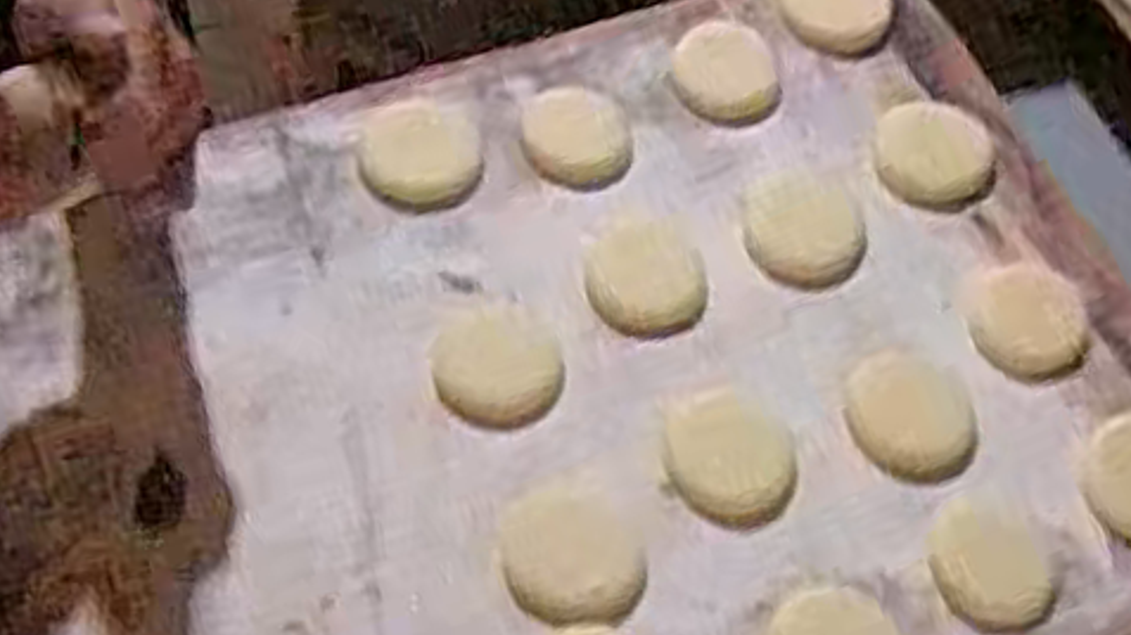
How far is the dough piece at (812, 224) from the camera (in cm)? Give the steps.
Edge pixels: (742, 231), (866, 231)
Actual span ≈ 6.6 cm
Span in the image = 866 − 742 = 124 px
Focal length ≈ 1510 px
Depth = focal length × actual span ÷ span in the image = 1510 × 6.6 ÷ 124 = 80.4 cm
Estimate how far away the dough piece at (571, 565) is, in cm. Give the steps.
Edge pixels: (498, 554), (644, 554)
Actual span ≈ 6.9 cm
Span in the image = 644 − 498 = 146 px
Depth = focal length × actual span ÷ span in the image = 1510 × 6.9 ÷ 146 = 71.4 cm
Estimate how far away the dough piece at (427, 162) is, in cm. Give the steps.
Edge pixels: (355, 154), (483, 154)
Actual span ≈ 6.9 cm
Span in the image = 483 − 355 = 128 px
Depth = focal length × actual span ÷ span in the image = 1510 × 6.9 ÷ 128 = 81.4 cm
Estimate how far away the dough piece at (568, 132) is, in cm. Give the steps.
Edge pixels: (520, 138), (631, 138)
Actual span ≈ 6.1 cm
Span in the image = 631 − 520 = 111 px
Depth = focal length × actual span ÷ span in the image = 1510 × 6.1 ÷ 111 = 83.0 cm
